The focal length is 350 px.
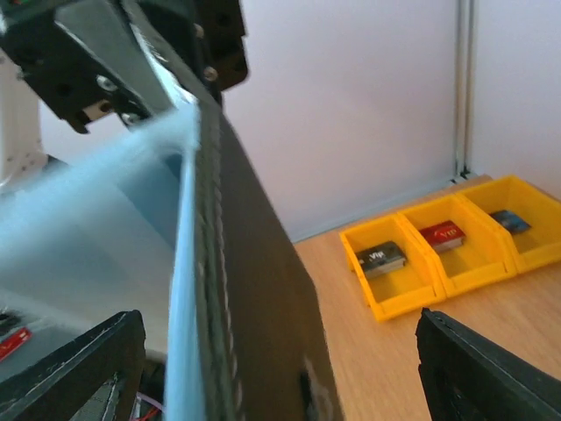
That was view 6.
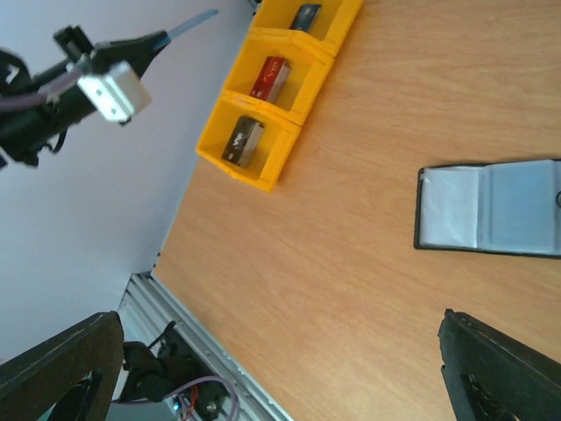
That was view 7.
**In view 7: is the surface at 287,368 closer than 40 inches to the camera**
yes

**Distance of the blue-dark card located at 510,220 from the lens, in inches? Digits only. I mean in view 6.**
26.2

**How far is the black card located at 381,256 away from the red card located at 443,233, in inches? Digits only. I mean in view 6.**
5.1

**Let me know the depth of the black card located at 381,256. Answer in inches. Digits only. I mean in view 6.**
26.0

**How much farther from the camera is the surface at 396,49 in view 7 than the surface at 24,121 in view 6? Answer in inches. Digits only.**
8.8

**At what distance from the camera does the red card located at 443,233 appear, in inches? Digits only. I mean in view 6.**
26.2

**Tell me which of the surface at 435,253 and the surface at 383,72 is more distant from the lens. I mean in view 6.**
surface at 383,72

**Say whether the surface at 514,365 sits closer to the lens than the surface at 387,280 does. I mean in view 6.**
yes

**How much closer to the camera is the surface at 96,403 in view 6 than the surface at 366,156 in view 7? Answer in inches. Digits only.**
16.8

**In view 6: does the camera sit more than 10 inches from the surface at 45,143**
yes

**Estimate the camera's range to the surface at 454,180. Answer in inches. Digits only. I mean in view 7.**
15.9

